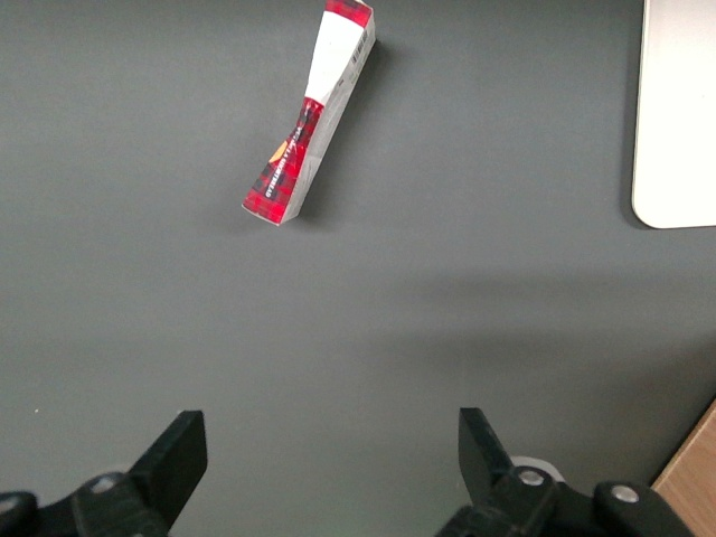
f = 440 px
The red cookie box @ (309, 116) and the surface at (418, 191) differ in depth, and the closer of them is the red cookie box @ (309, 116).
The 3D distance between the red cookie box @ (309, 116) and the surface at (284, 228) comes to 6.5 in.
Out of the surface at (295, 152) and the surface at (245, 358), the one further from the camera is the surface at (245, 358).
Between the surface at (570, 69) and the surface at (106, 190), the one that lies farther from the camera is the surface at (106, 190).
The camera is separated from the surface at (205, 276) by 21.4 in.
